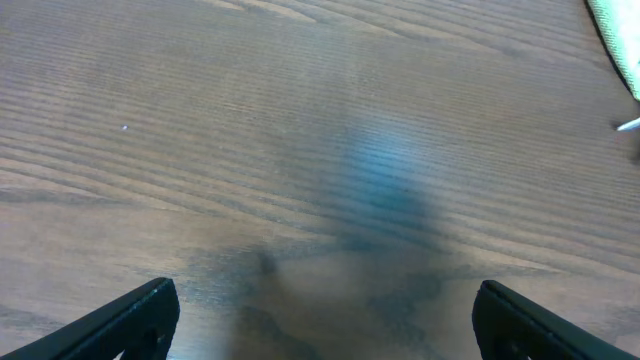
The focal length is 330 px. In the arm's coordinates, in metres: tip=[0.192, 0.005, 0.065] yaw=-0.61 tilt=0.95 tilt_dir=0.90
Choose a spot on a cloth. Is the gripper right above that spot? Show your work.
Cloth: pixel (619, 31)
Spot straight below the gripper: (306, 320)
Offset right in the image ≈ 0.268 m
Offset up in the image ≈ 0.240 m
Image right, in the arm's axes = (cos(yaw), sin(yaw)) = (cos(-0.61), sin(-0.61)) = (0.820, -0.573)
Image up, in the arm's axes = (-sin(yaw), cos(yaw)) = (0.573, 0.820)
Move = offset right × image right + offset up × image up = 0.268 × (0.820, -0.573) + 0.240 × (0.573, 0.820) = (0.357, 0.043) m
Goal = tip + move = (0.192, 0.005) + (0.357, 0.043) = (0.549, 0.048) m
Distance to move = √(0.357² + 0.043²) = 0.360 m
Lined up (within 0.02 m)? 0.360 ≥ 0.02, so no
